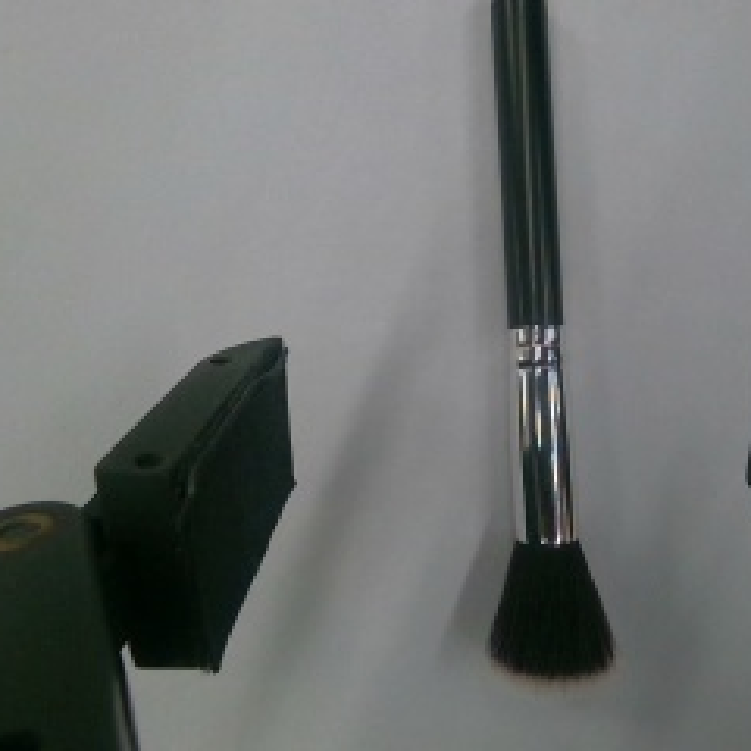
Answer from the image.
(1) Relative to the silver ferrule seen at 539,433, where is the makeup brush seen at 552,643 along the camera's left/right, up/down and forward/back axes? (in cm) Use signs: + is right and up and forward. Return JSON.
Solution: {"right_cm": 0.2, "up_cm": -4.3, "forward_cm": -0.7}
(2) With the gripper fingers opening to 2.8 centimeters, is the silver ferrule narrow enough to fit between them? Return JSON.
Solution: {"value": true}
